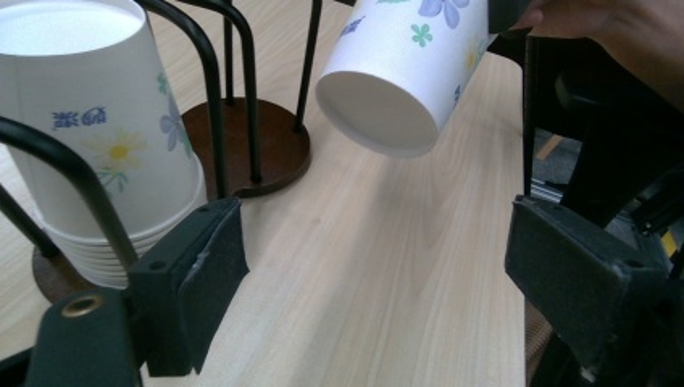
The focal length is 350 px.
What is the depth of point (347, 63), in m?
0.13
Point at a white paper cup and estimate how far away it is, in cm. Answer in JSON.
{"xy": [412, 44], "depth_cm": 12.1}
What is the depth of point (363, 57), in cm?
12.4
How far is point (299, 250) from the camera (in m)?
0.23
